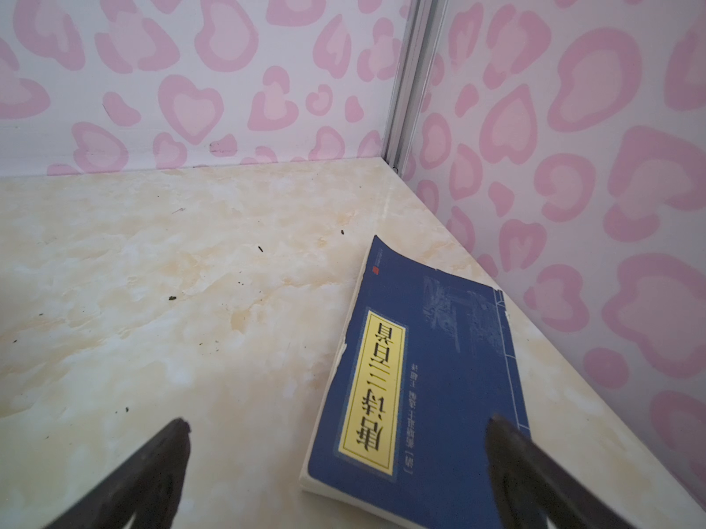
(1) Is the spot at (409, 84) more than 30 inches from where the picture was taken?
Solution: No.
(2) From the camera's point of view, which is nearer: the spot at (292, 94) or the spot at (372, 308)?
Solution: The spot at (372, 308).
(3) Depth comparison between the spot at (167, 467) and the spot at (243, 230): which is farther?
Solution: The spot at (243, 230).
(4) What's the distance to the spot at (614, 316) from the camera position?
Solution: 10.8 inches.
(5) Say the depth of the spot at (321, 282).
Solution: 10.4 inches.
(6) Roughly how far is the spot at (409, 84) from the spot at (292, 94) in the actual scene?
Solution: 6.6 inches.
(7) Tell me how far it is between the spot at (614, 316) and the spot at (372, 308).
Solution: 8.6 inches.
